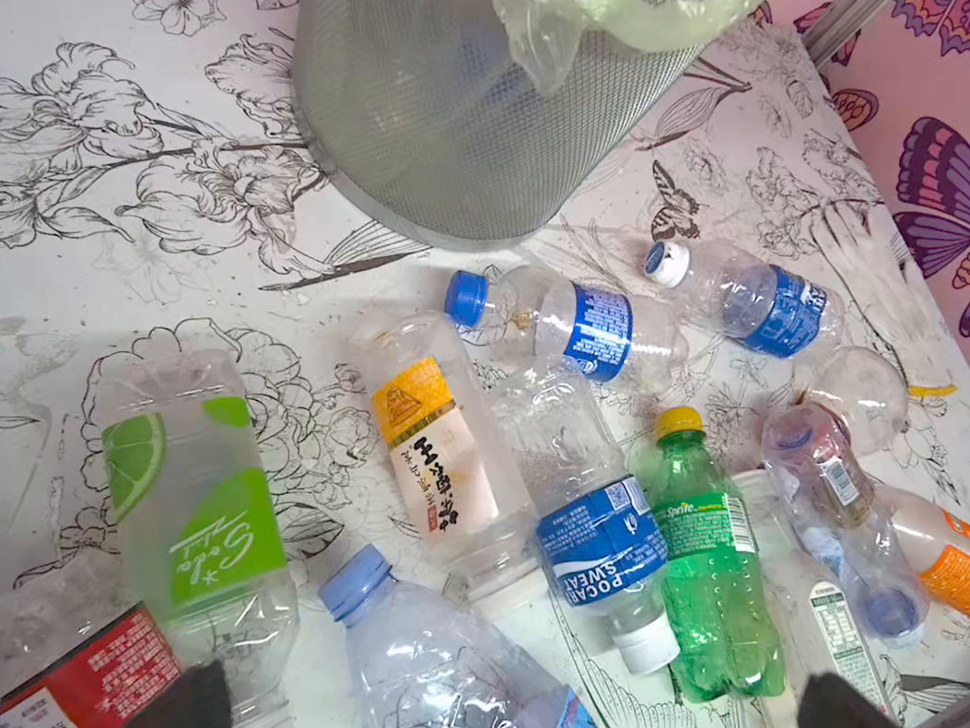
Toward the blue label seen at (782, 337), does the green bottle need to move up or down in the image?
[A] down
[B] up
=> [B]
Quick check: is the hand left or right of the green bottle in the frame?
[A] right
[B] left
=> [B]
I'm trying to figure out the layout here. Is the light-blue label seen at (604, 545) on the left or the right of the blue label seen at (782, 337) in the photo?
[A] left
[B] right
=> [A]
